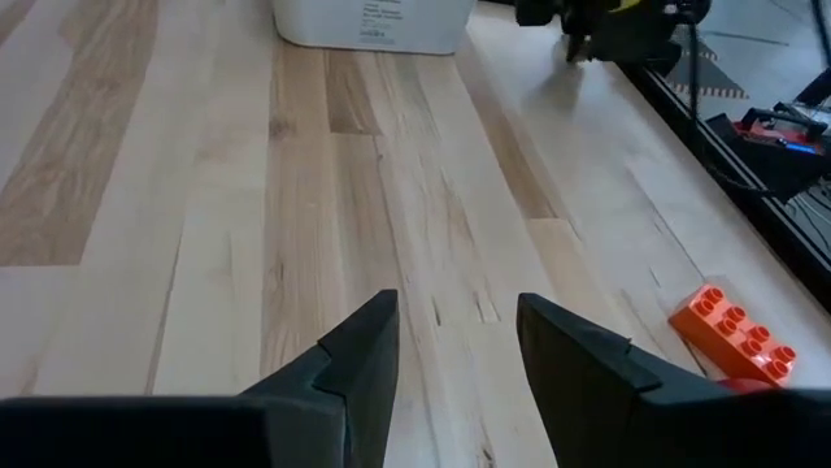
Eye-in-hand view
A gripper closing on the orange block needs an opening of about 3.6 cm.
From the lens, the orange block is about 25.7 cm away.
